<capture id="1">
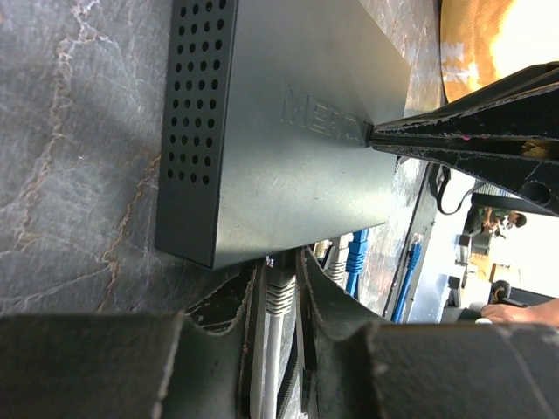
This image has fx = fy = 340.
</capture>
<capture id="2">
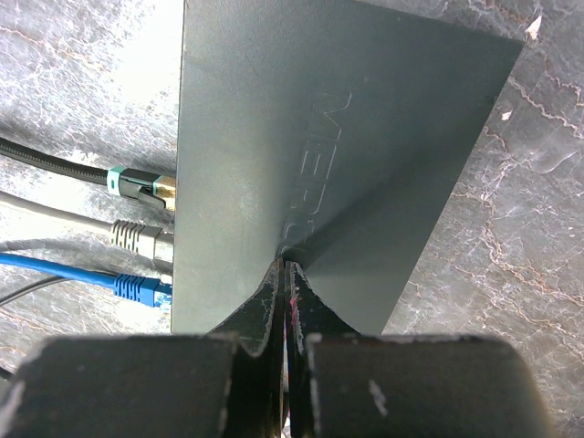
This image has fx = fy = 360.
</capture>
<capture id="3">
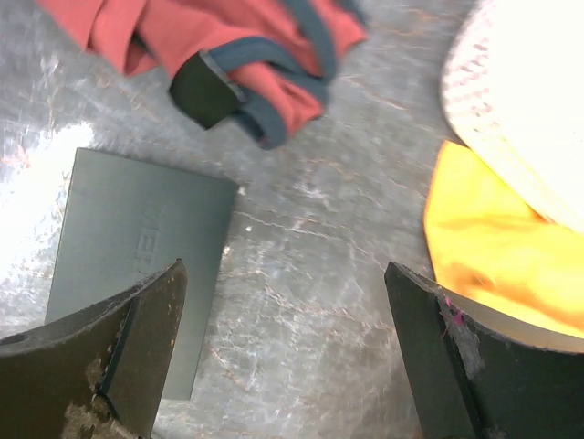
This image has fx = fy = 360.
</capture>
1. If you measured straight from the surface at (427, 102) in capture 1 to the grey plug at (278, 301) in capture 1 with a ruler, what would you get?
31.3 cm
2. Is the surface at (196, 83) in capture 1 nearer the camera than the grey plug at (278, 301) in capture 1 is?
Yes
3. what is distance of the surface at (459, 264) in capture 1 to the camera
93.4 cm
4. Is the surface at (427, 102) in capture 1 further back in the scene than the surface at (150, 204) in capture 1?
Yes
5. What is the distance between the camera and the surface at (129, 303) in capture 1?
10.3 cm
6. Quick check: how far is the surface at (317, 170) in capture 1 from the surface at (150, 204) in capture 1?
6.4 cm
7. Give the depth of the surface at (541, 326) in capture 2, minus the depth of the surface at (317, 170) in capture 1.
4.7 cm
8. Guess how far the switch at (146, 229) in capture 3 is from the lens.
22.9 cm
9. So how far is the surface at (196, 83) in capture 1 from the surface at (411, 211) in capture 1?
34.8 cm
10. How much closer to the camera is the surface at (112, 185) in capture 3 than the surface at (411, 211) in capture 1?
17.3 cm
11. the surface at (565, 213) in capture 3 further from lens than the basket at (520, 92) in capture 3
Yes
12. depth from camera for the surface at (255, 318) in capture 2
8.9 cm
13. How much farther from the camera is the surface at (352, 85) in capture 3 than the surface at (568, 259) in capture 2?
11.6 cm
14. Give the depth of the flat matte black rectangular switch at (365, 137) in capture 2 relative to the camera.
12.2 cm
